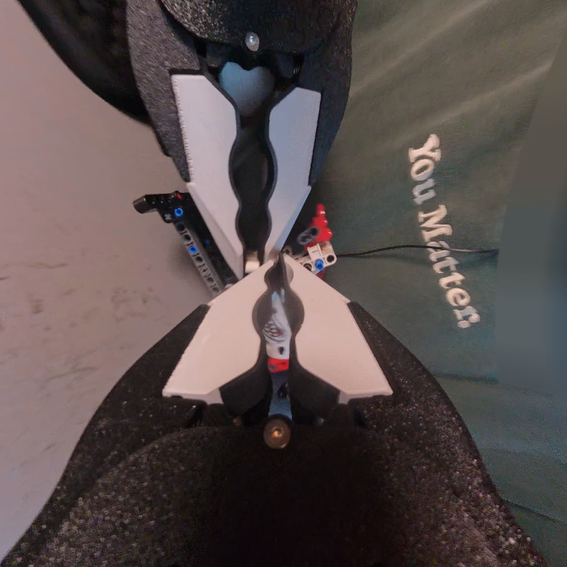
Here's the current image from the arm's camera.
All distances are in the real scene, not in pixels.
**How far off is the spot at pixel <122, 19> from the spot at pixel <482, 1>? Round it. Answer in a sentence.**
The segment joining the spot at pixel <482, 1> and the spot at pixel <122, 19> has a length of 22 cm.

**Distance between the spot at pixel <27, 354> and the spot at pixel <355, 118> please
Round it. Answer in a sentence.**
A straight line from the spot at pixel <27, 354> to the spot at pixel <355, 118> would be 23 cm long.

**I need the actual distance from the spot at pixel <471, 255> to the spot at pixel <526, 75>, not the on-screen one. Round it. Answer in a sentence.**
Measured in 3D, the distance from the spot at pixel <471, 255> to the spot at pixel <526, 75> is 9 cm.

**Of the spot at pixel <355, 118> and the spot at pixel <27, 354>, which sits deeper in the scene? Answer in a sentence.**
Of the spot at pixel <355, 118> and the spot at pixel <27, 354>, the one with the larger depth is the spot at pixel <355, 118>.

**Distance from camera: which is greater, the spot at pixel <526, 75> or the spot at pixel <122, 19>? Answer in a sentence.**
Comparing the spot at pixel <526, 75> with the spot at pixel <122, 19>, the object at greater depth is the spot at pixel <122, 19>.

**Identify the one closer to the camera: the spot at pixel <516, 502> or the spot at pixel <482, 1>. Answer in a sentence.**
Checking the spot at pixel <516, 502> against the spot at pixel <482, 1>, the one with less depth is the spot at pixel <482, 1>.

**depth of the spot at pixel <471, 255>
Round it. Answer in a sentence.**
The camera's distance to the spot at pixel <471, 255> comes out to 15 cm.

